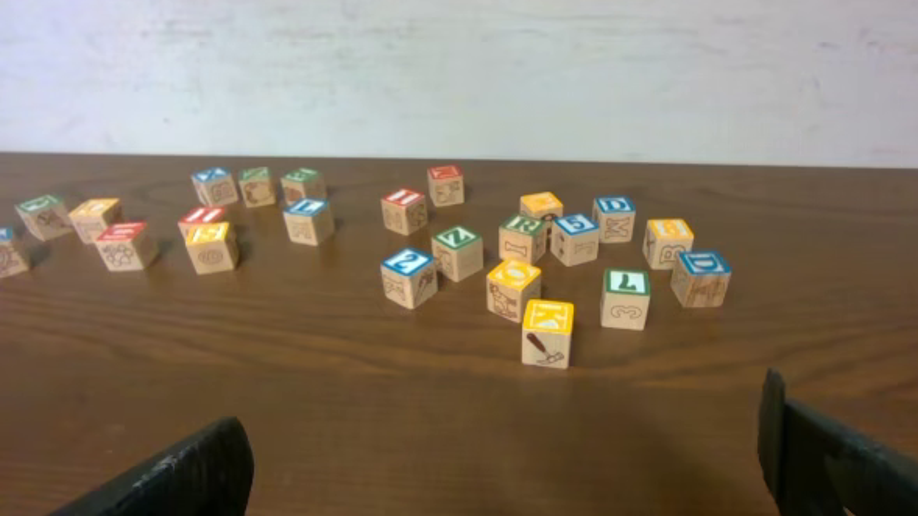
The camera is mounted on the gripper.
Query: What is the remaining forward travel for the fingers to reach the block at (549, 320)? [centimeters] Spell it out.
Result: twenty centimetres
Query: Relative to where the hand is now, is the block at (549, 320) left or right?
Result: right
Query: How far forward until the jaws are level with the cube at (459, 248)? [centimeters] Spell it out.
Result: twenty-nine centimetres
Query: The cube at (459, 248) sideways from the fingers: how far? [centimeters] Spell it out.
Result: left: three centimetres
